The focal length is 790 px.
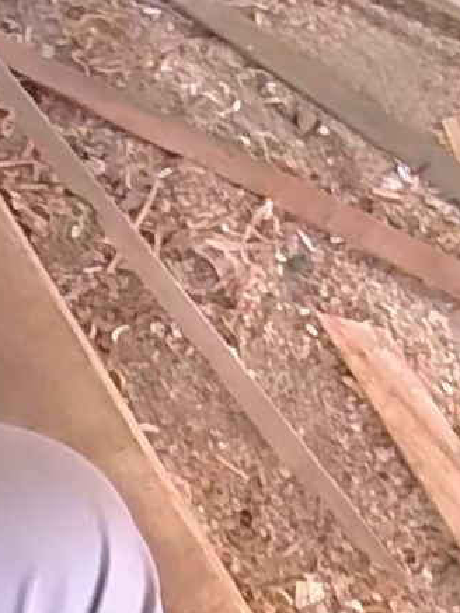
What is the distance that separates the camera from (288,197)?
0.575 meters

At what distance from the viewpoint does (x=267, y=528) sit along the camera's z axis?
494mm

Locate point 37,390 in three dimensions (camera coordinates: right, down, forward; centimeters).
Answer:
(-11.2, 4.9, 46.8)

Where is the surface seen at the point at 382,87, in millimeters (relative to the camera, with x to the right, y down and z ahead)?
(118, -169, 613)

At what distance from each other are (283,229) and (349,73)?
14.9 cm

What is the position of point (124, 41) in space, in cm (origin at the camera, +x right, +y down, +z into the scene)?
(-8.3, -21.0, 64.6)

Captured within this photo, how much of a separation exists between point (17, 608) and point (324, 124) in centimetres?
42.2

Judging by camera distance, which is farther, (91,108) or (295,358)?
(91,108)

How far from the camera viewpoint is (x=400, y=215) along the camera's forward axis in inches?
22.23

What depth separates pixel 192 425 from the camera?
519 millimetres

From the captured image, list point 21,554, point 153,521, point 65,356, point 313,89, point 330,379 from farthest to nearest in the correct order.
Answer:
point 313,89 → point 330,379 → point 65,356 → point 153,521 → point 21,554

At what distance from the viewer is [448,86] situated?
2.003ft

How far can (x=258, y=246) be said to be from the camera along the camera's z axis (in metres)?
0.557

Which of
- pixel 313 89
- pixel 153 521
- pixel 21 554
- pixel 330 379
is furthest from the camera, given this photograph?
pixel 313 89

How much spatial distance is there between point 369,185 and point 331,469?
0.209 meters

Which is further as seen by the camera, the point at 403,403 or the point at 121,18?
the point at 121,18

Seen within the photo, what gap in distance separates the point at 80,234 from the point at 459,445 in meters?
0.304

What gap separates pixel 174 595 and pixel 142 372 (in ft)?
0.556

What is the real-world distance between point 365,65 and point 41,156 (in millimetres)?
258

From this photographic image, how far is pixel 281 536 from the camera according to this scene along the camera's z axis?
0.491 meters

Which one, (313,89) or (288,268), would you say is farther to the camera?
(313,89)

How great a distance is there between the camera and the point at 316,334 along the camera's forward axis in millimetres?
532

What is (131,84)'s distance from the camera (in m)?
0.633
